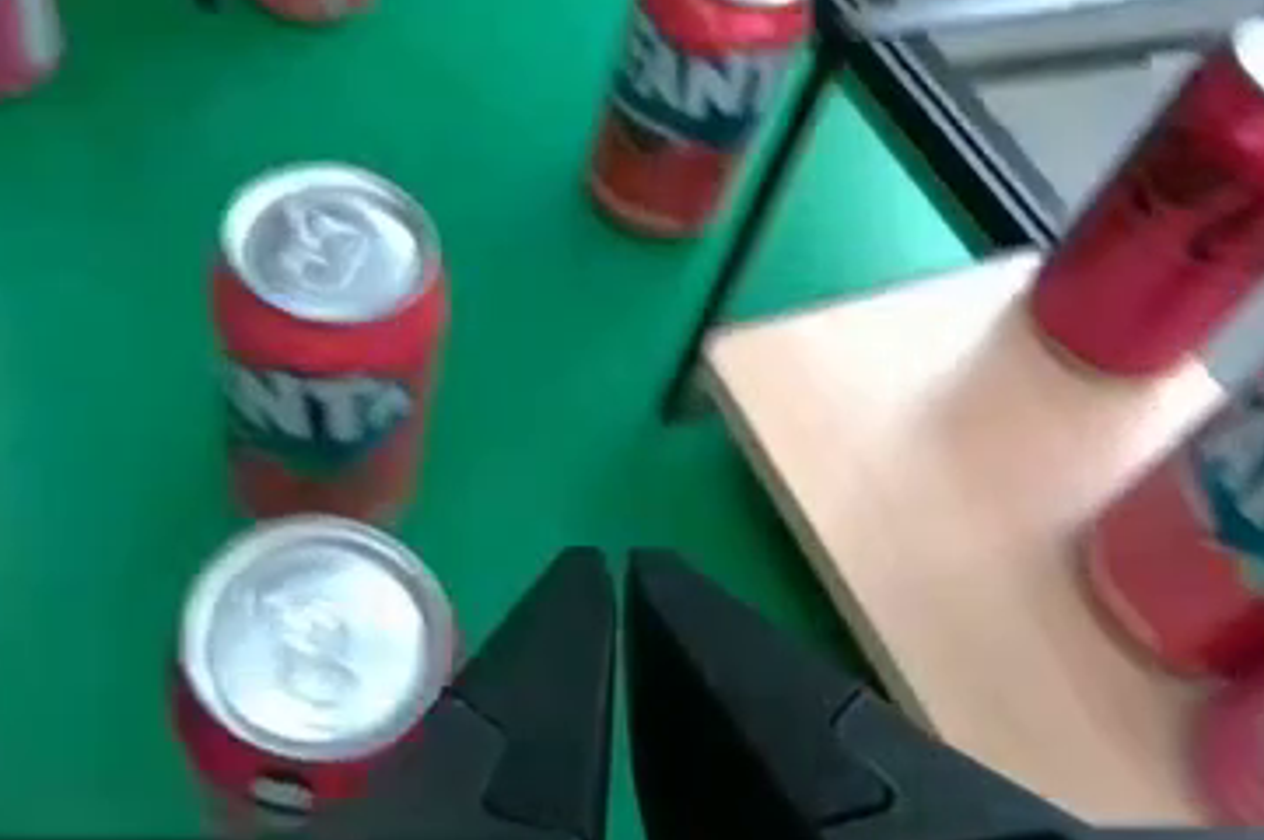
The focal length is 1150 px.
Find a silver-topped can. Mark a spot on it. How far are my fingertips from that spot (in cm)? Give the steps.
Where the fingertips would meet: pixel (639, 610), depth ≈ 10.9 cm
Silver-topped can: pixel (313, 631), depth ≈ 23.9 cm
Ahead = object depth − fingertip depth = 23.9 − 10.9 = 13.0 cm
Right of the fingertips ≈ -5.5 cm
Down from the fingertips ≈ 2.7 cm
Distance = √(ahead² + right² + down²) = √(13.0² + (-5.5)² + 2.7²) = 14.4 cm
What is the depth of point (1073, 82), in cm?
201.2
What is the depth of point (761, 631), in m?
0.09
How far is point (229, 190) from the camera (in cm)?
46.5
